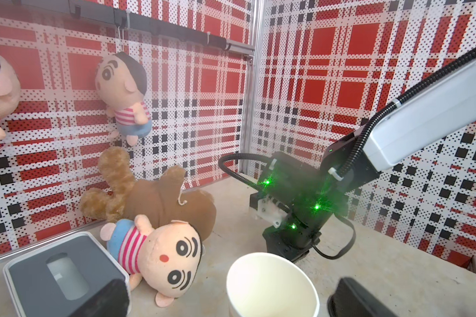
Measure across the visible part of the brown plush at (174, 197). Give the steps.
Real size ≈ 23.8 cm
Opposite edges: (108, 183), (215, 207)
Size in pixels = √((215 − 108)² + (207 − 183)²) = 110 px
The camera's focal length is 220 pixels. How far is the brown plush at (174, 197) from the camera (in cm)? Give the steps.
Distance = focal length × real size / size in pixels = 220 × 23.8 / 110 = 47.6 cm
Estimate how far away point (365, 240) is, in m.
0.58
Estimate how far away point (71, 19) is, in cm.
45.4
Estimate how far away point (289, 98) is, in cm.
82.1
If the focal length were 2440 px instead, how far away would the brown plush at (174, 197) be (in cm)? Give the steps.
Distance = focal length × real size / size in pixels = 2440 × 23.8 / 110 = 527.9 cm
